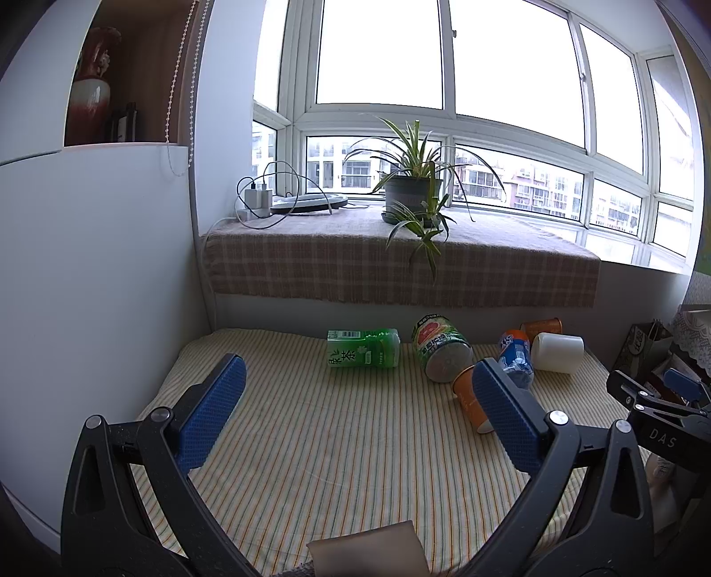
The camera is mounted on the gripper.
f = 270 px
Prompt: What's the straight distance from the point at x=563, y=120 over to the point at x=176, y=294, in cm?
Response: ~187.7 centimetres

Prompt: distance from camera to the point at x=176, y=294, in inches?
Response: ~18.3 inches

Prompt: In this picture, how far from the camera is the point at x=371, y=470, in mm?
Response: ~262 millimetres

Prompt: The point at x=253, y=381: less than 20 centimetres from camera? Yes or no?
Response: no

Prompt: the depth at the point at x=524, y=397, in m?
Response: ~0.074 metres

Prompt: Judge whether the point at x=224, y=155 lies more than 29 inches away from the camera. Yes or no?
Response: no

